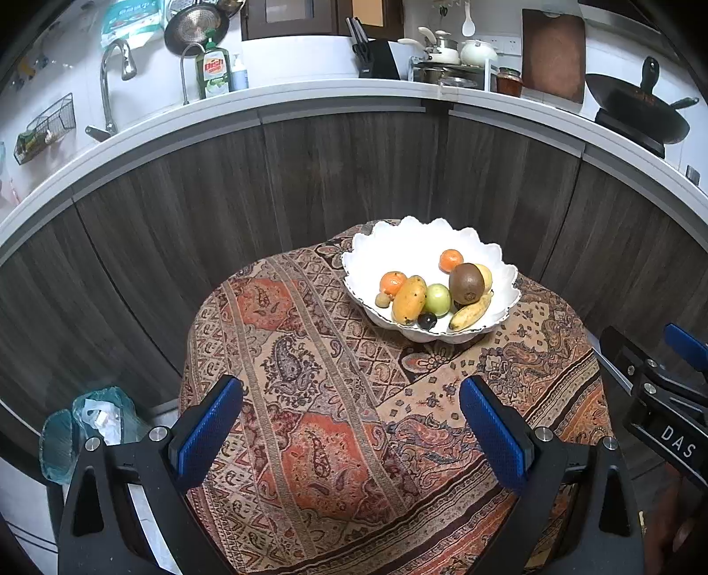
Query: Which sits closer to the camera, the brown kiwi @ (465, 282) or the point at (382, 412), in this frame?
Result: The point at (382, 412)
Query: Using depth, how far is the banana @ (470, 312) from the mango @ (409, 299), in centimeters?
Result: 9.1 cm
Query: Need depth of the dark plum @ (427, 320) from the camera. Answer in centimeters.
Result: 37.4 cm
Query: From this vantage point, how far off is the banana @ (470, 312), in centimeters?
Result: 36.2 cm
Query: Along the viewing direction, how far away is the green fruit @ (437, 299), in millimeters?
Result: 381 mm
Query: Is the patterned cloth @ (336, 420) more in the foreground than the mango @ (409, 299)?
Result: Yes
